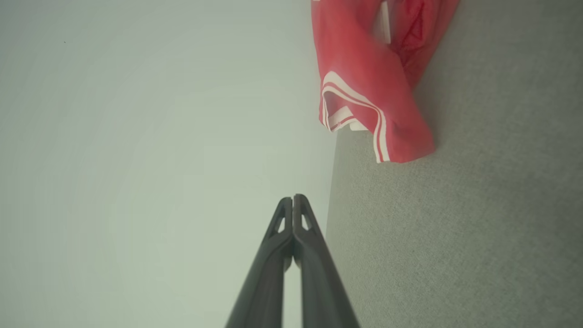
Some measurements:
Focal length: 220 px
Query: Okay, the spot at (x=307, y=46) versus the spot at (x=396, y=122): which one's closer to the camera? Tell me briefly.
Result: Going with the spot at (x=396, y=122).
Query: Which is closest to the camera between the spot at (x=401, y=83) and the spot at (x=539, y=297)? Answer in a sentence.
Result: The spot at (x=539, y=297) sits closer.
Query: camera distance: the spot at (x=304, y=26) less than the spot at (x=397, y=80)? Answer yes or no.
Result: no
